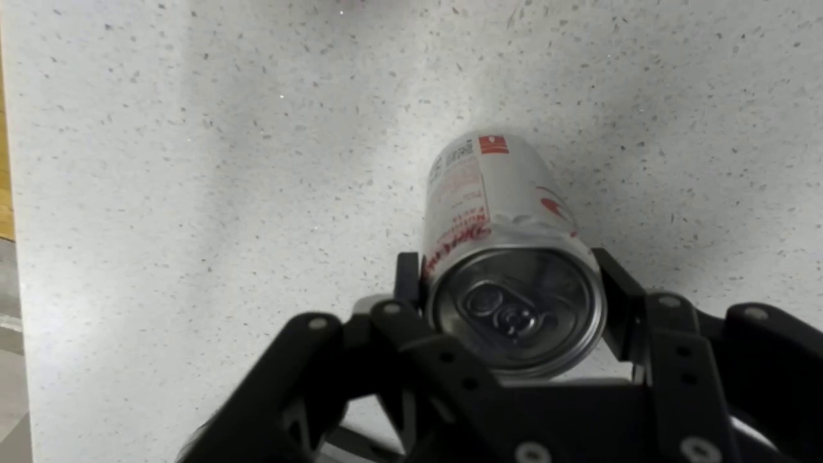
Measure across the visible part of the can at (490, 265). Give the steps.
Physical size ≈ 5.4 cm
Opposite edges: (427, 299), (575, 222)
Apparent size = √((575 − 427)² + (299 − 222)²) = 167 px
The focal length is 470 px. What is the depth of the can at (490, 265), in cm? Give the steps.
Depth = focal length × physical size / apparent size = 470 × 5.4 / 167 = 15.2 cm
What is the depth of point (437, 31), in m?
0.20
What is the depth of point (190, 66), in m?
0.21
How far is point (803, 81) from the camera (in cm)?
20.3
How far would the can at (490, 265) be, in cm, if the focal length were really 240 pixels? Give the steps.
Depth = focal length × physical size / apparent size = 240 × 5.4 / 167 = 7.8 cm
